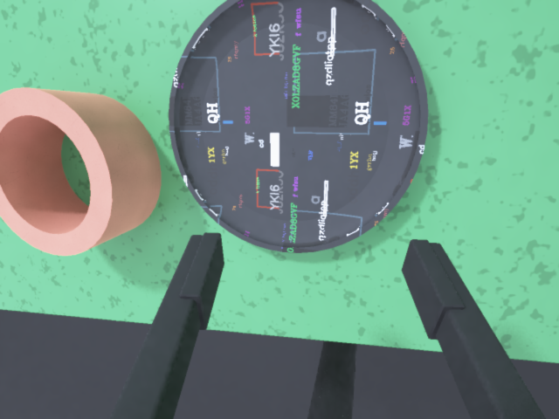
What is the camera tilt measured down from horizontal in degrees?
68 deg.
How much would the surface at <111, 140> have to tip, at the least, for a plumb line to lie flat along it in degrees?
0 deg.
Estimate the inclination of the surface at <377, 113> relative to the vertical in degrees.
90 deg.
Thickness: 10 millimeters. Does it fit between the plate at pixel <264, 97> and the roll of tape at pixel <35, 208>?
Yes.
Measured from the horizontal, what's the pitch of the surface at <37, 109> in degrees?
0 deg.
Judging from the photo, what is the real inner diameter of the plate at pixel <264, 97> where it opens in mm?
149 millimeters.
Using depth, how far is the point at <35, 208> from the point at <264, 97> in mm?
181 millimeters.
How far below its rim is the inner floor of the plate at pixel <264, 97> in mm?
9 millimeters.
